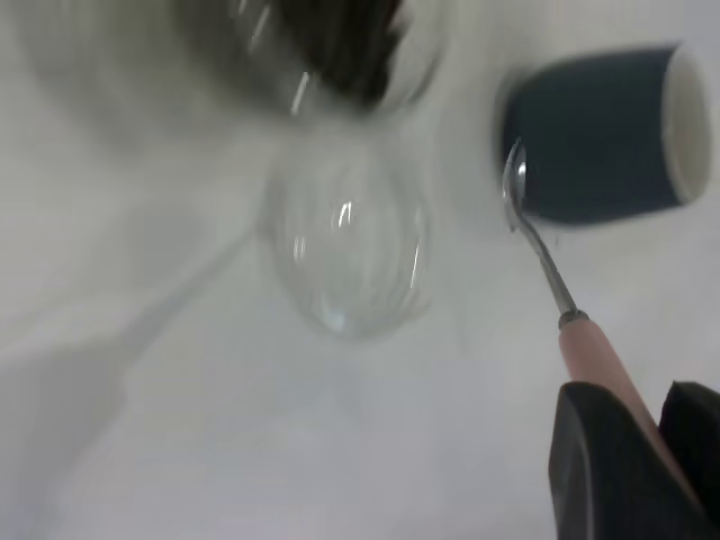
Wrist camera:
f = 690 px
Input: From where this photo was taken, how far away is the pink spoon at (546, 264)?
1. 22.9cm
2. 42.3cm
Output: 2
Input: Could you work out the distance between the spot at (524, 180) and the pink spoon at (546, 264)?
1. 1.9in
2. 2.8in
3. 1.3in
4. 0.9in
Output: 2
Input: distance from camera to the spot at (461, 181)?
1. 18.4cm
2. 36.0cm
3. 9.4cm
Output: 2
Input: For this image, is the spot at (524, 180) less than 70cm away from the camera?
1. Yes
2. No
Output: 1
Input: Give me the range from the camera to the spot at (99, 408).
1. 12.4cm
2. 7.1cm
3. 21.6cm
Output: 3
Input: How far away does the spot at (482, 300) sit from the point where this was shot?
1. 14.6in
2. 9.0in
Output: 1
